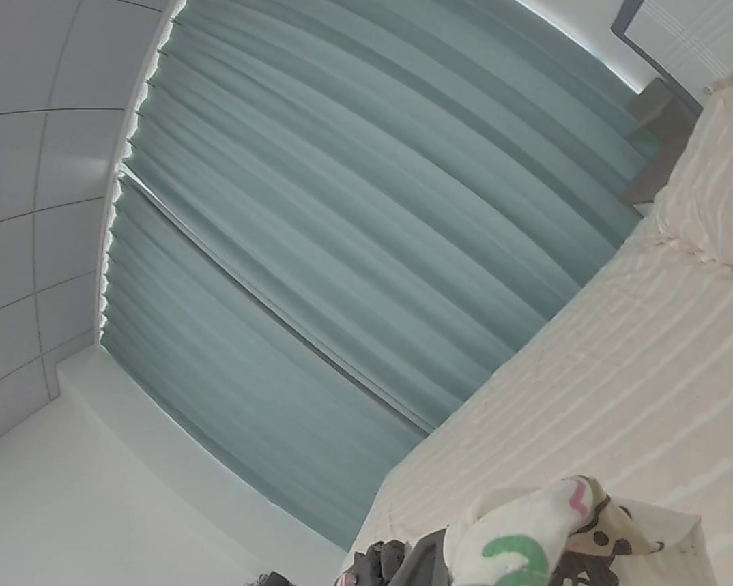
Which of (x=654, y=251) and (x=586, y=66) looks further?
(x=586, y=66)

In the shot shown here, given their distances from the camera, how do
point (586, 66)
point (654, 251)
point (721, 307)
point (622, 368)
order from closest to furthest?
1. point (721, 307)
2. point (622, 368)
3. point (654, 251)
4. point (586, 66)

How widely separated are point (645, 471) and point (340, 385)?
1662 mm

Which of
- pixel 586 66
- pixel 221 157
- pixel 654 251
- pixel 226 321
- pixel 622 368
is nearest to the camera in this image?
pixel 622 368

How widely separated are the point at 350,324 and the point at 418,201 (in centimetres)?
66.3

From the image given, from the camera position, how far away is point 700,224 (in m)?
0.444

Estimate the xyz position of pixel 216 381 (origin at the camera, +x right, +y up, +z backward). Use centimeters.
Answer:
(-101.7, -55.3, -228.2)

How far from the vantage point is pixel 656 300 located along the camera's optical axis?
0.528 meters

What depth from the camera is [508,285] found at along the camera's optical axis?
1366 mm

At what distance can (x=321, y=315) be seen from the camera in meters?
1.778

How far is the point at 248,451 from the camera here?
94.22 inches

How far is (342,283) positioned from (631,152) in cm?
134.4

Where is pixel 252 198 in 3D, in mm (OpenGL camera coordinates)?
(-565, 469, -1760)

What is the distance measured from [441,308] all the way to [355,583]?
1106mm

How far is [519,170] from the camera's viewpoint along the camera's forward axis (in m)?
1.249

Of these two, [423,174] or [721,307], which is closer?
[721,307]

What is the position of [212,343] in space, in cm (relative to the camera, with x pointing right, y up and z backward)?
(-97.2, -28.8, -218.3)

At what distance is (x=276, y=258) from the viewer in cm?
179.6

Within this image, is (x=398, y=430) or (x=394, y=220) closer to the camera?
(x=394, y=220)

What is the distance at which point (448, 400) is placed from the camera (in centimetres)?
162.2

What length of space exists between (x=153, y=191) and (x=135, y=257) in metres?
0.504

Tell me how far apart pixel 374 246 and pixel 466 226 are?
411 mm

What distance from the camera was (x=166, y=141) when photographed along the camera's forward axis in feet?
6.328
